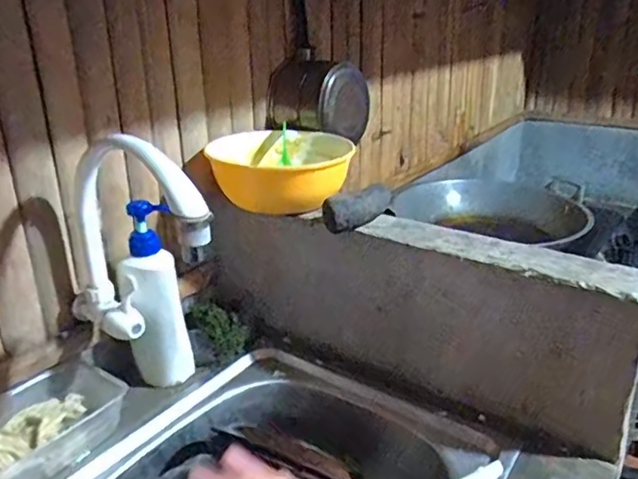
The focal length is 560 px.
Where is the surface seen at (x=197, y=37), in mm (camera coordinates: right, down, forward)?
(-169, -281, 794)

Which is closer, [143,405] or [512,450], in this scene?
[512,450]

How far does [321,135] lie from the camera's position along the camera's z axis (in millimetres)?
877

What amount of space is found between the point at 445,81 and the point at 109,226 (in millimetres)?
1065

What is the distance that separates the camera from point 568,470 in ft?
1.970

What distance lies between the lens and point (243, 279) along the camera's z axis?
0.869 m

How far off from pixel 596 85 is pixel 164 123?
1.717 metres

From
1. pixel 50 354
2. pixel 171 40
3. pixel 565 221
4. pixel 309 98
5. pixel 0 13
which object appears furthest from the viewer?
pixel 565 221

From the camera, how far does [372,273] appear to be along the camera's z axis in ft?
2.424

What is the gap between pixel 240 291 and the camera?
877 mm

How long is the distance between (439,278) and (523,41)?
4.876ft

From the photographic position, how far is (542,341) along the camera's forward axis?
0.634 m

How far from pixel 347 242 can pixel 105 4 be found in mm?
406

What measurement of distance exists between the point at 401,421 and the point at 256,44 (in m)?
0.596

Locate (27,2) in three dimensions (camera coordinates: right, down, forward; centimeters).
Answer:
(-30.5, -24.8, 60.6)

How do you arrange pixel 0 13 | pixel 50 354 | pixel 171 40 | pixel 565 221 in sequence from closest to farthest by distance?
pixel 0 13 < pixel 50 354 < pixel 171 40 < pixel 565 221

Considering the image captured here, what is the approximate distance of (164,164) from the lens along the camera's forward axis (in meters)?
0.521

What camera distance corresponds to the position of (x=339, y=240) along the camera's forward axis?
0.750 metres

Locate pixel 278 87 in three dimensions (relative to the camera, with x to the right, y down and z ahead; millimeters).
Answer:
(-64, -245, 913)

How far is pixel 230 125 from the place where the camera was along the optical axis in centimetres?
87.9

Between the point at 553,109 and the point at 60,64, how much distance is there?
1.921m

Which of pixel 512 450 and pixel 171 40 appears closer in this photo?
pixel 512 450

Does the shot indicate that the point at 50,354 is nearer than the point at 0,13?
No
